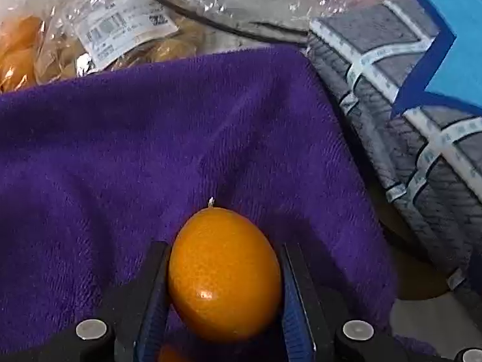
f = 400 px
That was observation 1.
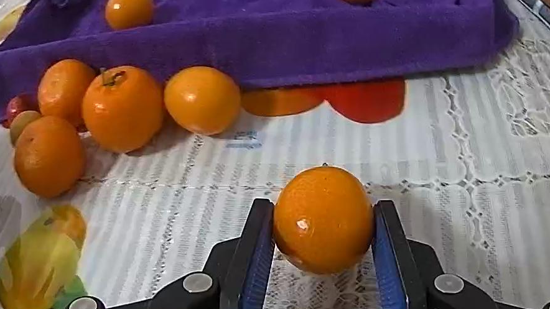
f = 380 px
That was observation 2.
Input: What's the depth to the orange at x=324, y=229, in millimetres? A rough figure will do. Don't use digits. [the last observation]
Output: one hundred two millimetres
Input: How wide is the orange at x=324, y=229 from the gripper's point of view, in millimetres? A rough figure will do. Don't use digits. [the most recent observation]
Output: twenty-nine millimetres
